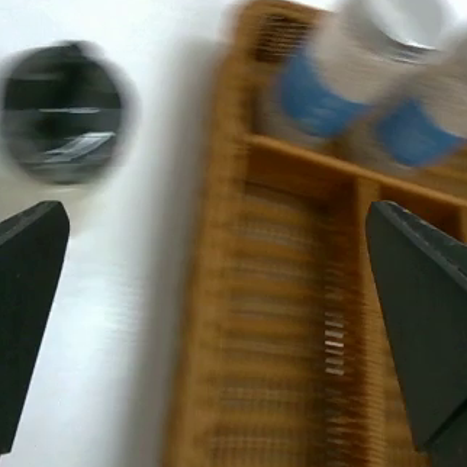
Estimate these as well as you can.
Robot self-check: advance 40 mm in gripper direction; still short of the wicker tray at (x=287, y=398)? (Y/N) N
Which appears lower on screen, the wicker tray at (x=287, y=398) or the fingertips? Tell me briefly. In the photo, the wicker tray at (x=287, y=398) appears lower than the fingertips.
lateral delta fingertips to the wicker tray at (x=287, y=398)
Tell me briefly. Roughly 37 mm to the right.
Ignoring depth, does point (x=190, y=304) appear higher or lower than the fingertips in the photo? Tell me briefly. Point (x=190, y=304) is lower in the photo.
